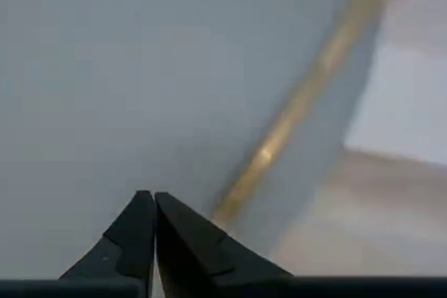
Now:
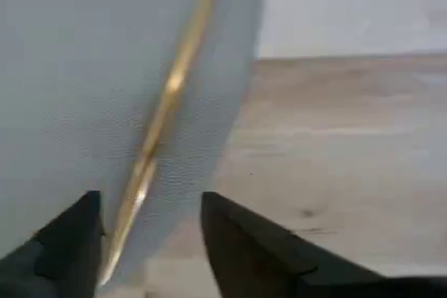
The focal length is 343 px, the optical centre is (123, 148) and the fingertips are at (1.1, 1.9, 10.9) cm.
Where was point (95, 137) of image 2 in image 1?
[180, 186]
